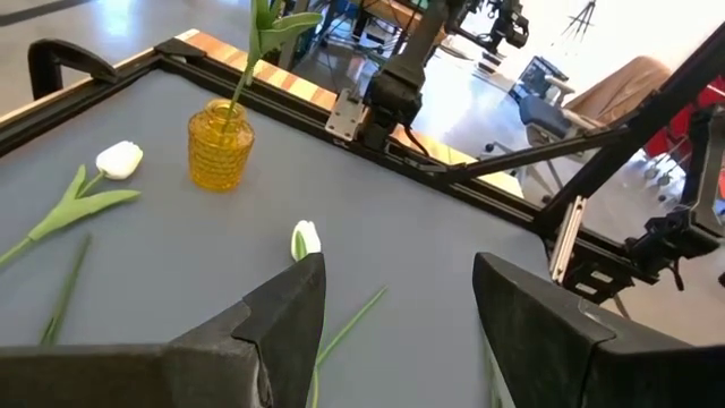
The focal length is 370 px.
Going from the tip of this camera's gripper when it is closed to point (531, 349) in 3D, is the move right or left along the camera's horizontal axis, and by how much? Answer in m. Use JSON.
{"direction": "right", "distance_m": 0.024}

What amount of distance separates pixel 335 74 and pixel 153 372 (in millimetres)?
2797

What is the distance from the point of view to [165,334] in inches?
12.36

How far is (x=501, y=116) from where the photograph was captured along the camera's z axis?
12.551 ft

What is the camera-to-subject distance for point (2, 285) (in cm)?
29.2

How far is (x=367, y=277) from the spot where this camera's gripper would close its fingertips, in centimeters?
34.9

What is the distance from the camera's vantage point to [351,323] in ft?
1.298

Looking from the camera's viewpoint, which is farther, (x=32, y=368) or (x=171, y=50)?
(x=171, y=50)

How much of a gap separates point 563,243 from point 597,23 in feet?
14.833

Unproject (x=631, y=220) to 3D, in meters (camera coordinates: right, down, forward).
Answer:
(2.411, 0.117, 3.300)

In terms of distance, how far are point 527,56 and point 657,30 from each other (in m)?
1.322

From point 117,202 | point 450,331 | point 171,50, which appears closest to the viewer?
point 117,202

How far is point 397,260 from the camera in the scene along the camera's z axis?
0.494 m

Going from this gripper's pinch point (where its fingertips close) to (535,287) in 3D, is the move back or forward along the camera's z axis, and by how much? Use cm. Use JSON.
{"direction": "back", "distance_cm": 2.9}

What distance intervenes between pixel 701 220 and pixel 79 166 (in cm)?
94.9

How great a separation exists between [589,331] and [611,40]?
489.6 cm

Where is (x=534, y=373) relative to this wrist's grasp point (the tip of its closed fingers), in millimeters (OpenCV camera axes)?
(24, 15, -35)

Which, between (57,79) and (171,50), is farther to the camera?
(171,50)

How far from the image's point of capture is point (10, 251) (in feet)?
1.008

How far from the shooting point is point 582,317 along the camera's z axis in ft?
0.216

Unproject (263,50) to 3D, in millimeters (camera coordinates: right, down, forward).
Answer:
(-85, -130, 303)

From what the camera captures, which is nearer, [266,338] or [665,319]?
[266,338]

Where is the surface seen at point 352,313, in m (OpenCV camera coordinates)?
(-0.015, 0.117, 0.406)

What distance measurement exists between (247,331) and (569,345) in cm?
5.6

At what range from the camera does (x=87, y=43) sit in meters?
1.937

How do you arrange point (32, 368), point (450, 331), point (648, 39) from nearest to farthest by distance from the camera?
1. point (32, 368)
2. point (450, 331)
3. point (648, 39)

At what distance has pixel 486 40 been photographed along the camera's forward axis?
1.907 metres
